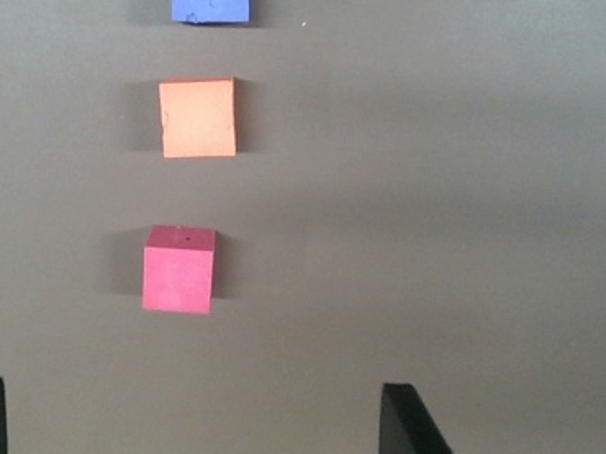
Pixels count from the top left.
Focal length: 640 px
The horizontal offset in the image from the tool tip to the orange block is 0.023 m to the left.
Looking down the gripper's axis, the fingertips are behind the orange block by 0.367 m.
